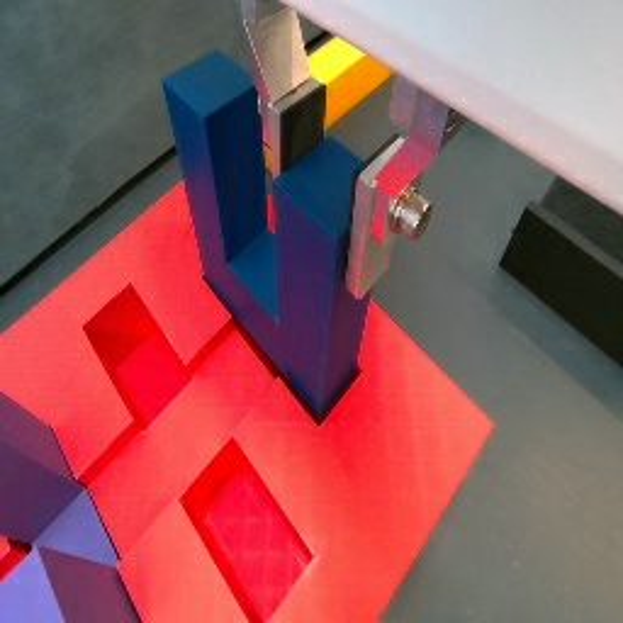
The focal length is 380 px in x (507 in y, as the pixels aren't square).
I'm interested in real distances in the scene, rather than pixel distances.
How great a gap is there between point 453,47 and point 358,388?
152mm

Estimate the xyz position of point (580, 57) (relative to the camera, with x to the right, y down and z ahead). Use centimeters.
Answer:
(4.0, -2.8, 5.5)

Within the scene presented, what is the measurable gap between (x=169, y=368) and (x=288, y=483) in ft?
0.39

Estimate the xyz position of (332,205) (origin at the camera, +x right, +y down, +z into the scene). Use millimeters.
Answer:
(10, -28, 130)

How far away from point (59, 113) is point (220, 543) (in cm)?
29.0

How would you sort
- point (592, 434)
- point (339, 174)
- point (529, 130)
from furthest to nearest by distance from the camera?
point (592, 434)
point (339, 174)
point (529, 130)

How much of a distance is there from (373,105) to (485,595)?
1.067 ft

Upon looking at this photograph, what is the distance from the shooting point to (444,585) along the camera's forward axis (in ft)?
0.69

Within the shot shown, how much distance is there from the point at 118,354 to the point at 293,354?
140mm

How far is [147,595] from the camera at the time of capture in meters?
0.17

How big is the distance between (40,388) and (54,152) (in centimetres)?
17.7

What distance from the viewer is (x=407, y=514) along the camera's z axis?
0.18m

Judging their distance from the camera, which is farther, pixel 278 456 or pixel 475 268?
pixel 475 268

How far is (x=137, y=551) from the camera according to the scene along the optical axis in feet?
0.58

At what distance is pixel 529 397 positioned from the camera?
0.25 meters

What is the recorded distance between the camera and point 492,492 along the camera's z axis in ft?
0.75

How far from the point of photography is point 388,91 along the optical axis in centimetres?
39.0

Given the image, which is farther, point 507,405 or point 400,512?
point 507,405

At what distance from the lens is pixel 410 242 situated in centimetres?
31.0

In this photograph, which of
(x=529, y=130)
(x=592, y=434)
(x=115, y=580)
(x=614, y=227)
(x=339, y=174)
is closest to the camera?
(x=529, y=130)

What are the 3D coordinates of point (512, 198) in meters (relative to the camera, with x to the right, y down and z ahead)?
(0.178, -0.074, 0.323)

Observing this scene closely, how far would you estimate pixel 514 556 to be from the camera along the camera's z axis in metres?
0.21

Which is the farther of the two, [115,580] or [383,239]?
[115,580]
